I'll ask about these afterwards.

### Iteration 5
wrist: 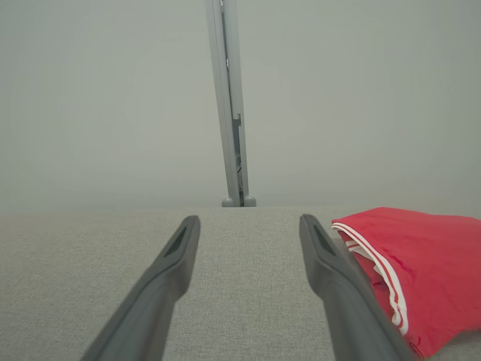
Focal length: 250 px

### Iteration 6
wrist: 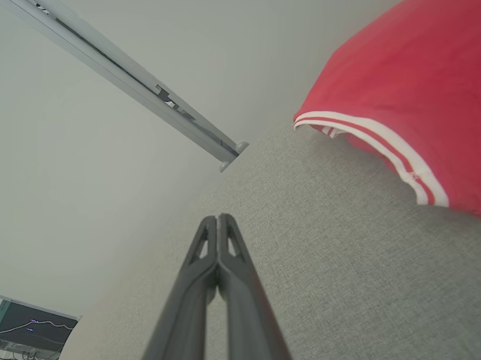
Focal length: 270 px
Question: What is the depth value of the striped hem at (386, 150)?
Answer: about 180 millimeters

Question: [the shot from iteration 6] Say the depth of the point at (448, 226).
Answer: about 174 millimeters

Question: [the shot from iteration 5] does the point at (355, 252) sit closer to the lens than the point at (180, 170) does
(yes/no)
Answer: yes

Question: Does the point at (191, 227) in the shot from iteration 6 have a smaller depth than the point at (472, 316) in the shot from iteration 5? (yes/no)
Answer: no

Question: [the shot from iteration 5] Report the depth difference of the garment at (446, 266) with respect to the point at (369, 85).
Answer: about -413 millimeters

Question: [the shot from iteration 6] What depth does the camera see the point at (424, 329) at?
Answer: about 154 millimeters

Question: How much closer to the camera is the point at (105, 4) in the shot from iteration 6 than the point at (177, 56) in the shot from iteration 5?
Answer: 135 millimeters

